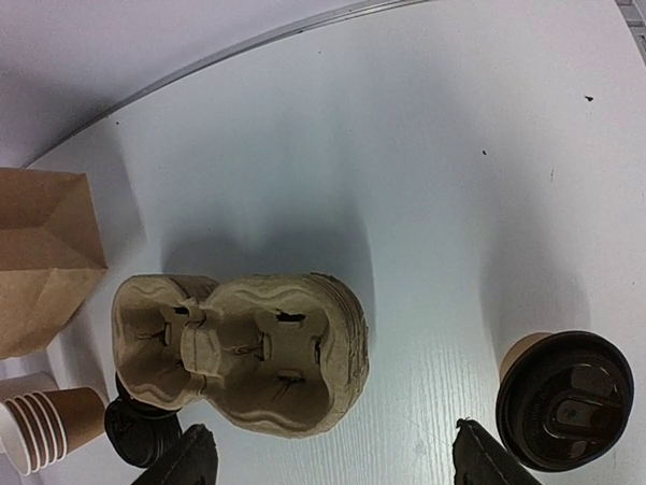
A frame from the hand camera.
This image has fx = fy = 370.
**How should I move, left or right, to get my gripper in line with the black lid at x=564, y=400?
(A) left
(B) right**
B

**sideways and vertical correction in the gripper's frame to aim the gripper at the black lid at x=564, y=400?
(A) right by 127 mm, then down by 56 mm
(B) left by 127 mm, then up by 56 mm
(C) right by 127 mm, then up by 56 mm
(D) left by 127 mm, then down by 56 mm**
A

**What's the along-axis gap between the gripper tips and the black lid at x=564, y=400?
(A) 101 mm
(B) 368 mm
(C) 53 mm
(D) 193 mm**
C

